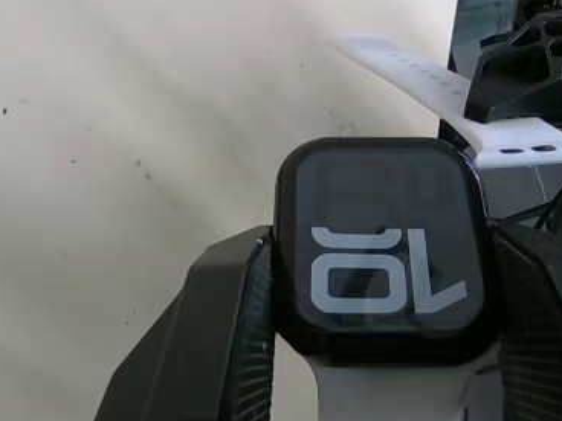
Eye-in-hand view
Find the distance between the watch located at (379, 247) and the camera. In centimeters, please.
9.1cm
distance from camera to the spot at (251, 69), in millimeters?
237mm
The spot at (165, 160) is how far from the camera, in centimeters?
18.9cm
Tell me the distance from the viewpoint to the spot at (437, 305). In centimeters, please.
8.4cm
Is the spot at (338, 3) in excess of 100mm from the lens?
yes
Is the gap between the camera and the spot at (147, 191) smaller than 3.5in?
no
